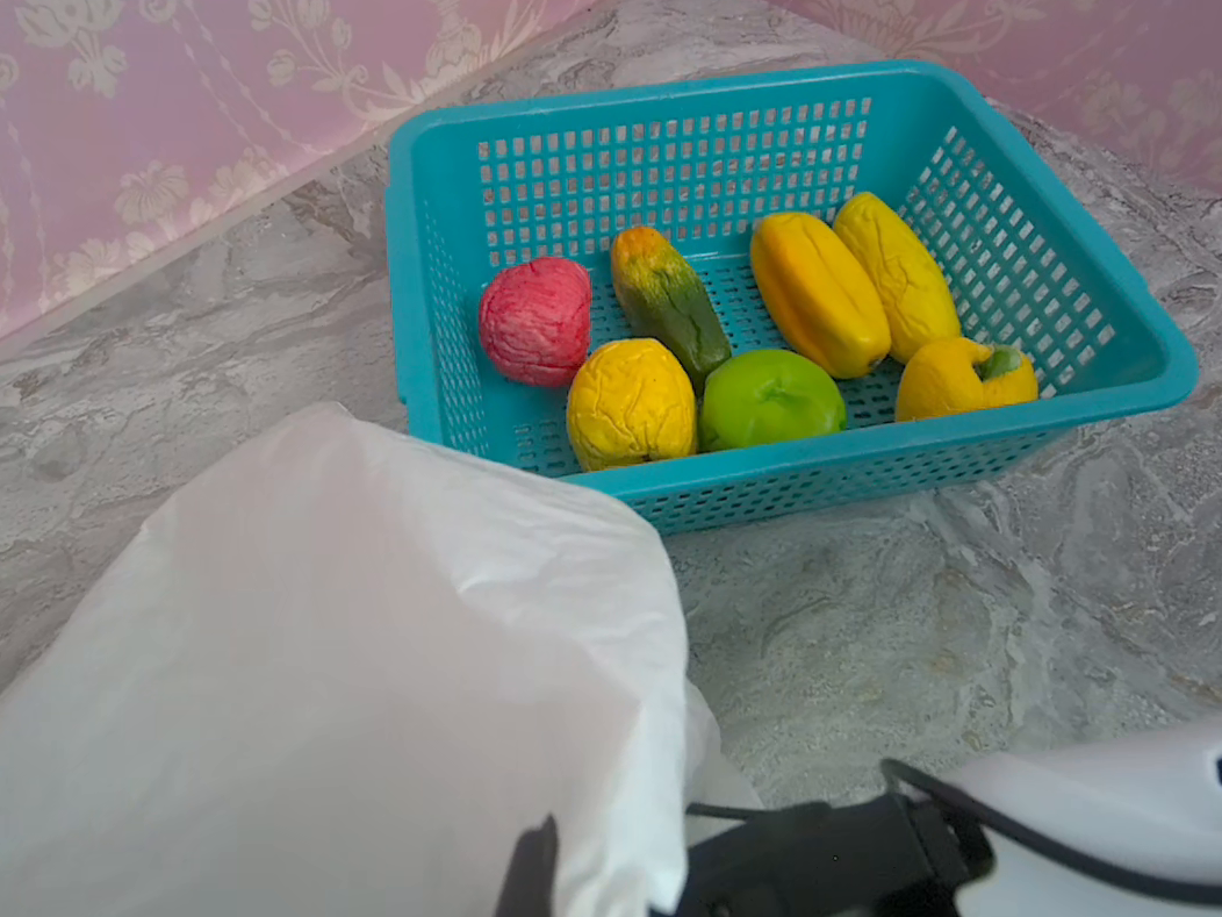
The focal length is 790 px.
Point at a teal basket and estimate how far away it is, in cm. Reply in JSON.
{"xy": [529, 179], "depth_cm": 48.4}
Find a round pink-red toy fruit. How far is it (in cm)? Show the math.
Location: (537, 300)
Endpoints: (479, 321), (590, 321)
Apparent span = 590 − 479 = 111 px
True span ≈ 6.1 cm
Distance from the camera = focal length × true span / apparent span = 790 × 6.1 / 111 = 43.4 cm
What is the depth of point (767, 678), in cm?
37.4
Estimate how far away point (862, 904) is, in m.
0.128
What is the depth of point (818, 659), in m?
0.380
